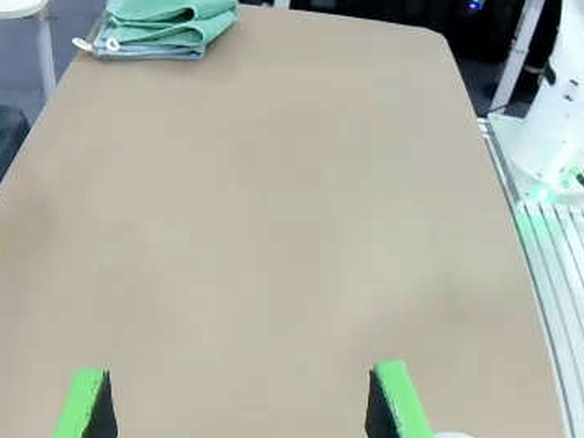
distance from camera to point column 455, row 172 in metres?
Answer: 0.736
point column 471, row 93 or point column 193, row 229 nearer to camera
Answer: point column 193, row 229
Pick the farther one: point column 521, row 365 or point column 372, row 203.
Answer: point column 372, row 203
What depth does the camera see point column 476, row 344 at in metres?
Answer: 0.551
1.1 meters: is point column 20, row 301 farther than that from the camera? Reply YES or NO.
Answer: NO
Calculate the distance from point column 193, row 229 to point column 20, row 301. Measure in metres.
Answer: 0.191
